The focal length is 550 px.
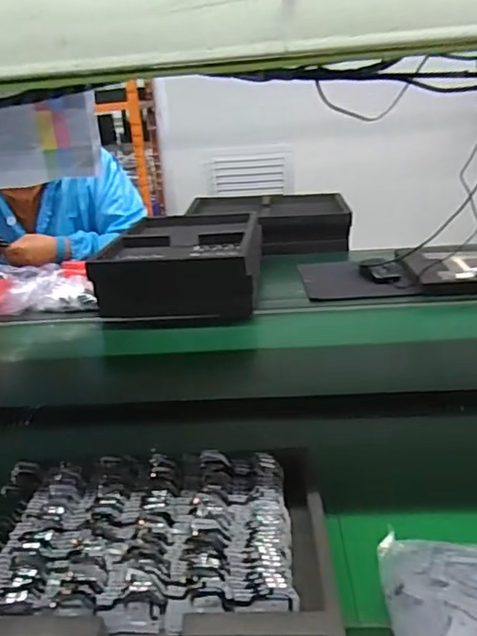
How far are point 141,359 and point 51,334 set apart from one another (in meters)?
0.192

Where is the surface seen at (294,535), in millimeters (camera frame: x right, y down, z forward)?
(50, 197, 494)

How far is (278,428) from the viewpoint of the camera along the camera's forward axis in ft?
3.256

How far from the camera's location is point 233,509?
19.92 inches

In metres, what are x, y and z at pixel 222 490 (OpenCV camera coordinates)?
(-0.016, 0.168, 0.527)

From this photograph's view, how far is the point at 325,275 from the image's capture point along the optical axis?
118.4cm

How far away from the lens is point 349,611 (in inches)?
17.71

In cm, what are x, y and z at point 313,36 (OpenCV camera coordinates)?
(3.5, -13.3, 26.6)

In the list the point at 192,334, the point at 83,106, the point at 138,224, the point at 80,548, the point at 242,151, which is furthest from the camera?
the point at 242,151

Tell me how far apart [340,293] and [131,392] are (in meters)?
0.444

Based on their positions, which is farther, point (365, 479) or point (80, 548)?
point (365, 479)

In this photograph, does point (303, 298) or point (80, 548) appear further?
point (303, 298)

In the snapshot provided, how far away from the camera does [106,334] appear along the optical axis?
103.9 cm

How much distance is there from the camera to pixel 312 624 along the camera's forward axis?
39.5 centimetres

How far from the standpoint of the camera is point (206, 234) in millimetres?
1179

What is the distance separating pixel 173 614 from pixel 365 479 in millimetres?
621

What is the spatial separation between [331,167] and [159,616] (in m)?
2.500

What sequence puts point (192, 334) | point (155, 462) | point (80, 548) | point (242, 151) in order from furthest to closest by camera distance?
point (242, 151) → point (192, 334) → point (155, 462) → point (80, 548)

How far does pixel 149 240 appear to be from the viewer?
1215 millimetres

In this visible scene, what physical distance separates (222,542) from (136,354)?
0.616m

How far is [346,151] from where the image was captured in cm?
260.0

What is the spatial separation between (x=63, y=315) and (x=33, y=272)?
4.15 inches

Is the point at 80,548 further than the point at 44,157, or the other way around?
the point at 44,157
